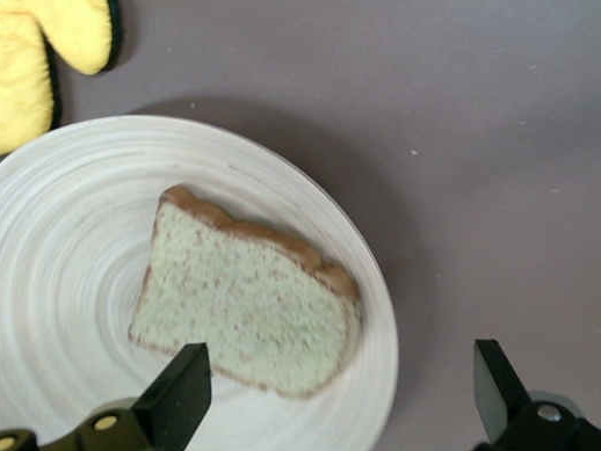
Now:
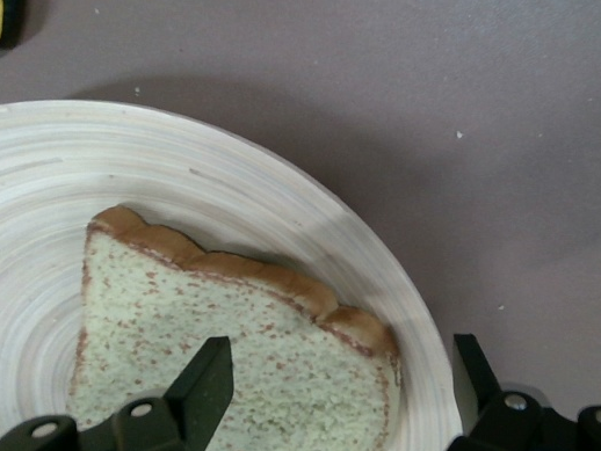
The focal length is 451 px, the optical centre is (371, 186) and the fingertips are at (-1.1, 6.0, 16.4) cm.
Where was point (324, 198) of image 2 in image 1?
[316, 191]
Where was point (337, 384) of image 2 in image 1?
[316, 313]
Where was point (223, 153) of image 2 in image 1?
[251, 156]
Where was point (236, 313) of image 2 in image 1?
[253, 262]
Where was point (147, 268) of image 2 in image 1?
[197, 228]
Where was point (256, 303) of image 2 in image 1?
[267, 256]
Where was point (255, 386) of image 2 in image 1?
[262, 313]
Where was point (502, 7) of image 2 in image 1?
[448, 67]
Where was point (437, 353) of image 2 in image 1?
[384, 298]
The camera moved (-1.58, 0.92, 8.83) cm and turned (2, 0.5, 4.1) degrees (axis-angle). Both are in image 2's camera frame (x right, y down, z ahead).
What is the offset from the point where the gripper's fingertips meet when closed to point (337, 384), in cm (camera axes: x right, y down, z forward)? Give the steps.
In image 1: (316, 313)
Lens distortion: small
With the camera's turn undone = (316, 313) rotated by (-2, -0.5, -4.1) degrees = (321, 334)
Shift in y = 334 - 384 = -50 px
Pixels from centre = 334 - 186 = 148 px
Depth = (focal length * move down - pixels from centre * move ahead) / shift = (451 * 0.92 - 148 * 8.83) / (-50) = (414.92 - 1306.84) / (-50) = -891.92 / (-50) = 17.8 cm
Right of the camera = (x - centre x) * depth / focal length = (337 - 371) * 17.8 / 451 = -1.3 cm
Down from the camera = (y - centre y) * depth / focal length = (384 - 186) * 17.8 / 451 = 7.8 cm
Offset = (right, down, depth) - fingertips = (-1.3, 7.8, 17.8) - (-1.1, 6.0, 16.4) = (-0.2, 1.8, 1.4) cm
Between the fingers? no
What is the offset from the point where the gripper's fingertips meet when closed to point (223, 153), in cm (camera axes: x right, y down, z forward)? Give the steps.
In image 1: (251, 156)
Lens distortion: small
With the camera's turn undone = (251, 156) rotated by (-2, -0.5, -4.1) degrees = (246, 181)
Shift in y = 181 - 153 = 28 px
Pixels from centre = 181 - 186 = -5 px
Depth = (focal length * move down - pixels from centre * move ahead) / shift = (451 * 0.92 - (-5) * 8.83) / 28 = (414.92 - (-44.15)) / 28 = 459.07 / 28 = 16.4 cm
Right of the camera = (x - centre x) * depth / focal length = (223 - 371) * 16.4 / 451 = -5.4 cm
Down from the camera = (y - centre y) * depth / focal length = (153 - 186) * 16.4 / 451 = -1.2 cm
Offset = (right, down, depth) - fingertips = (-5.4, -1.2, 16.4) - (-1.1, 6.0, 16.4) = (-4.3, -7.2, 0.0) cm
Between the fingers? no
